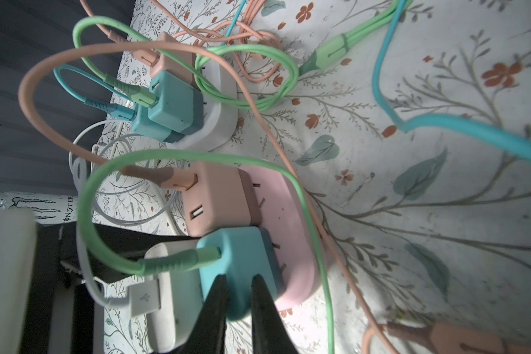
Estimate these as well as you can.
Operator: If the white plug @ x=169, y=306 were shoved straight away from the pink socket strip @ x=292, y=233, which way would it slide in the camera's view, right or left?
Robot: left
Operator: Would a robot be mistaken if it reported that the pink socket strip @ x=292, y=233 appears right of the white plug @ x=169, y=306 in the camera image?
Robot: no
